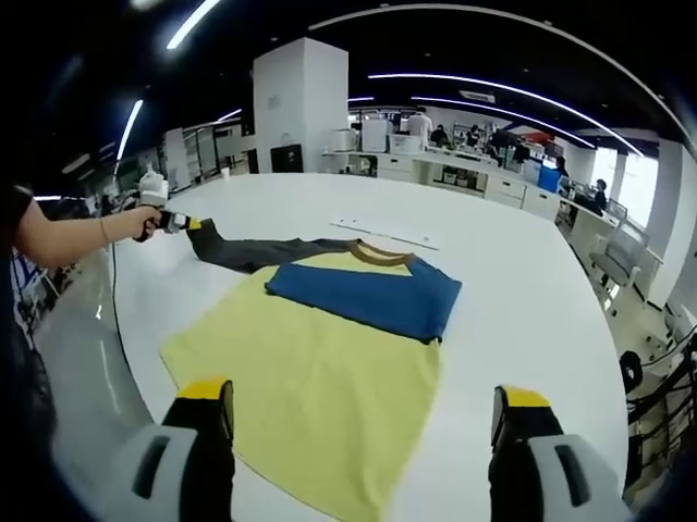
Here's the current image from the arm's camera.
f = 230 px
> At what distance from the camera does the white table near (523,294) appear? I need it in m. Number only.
0.348
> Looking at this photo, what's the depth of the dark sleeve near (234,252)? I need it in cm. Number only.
46.6
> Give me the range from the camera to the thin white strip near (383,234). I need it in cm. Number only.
53.3
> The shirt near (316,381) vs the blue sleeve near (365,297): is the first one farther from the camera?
No.
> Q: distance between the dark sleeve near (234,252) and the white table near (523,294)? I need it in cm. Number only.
60.7
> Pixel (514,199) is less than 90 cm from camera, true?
No.
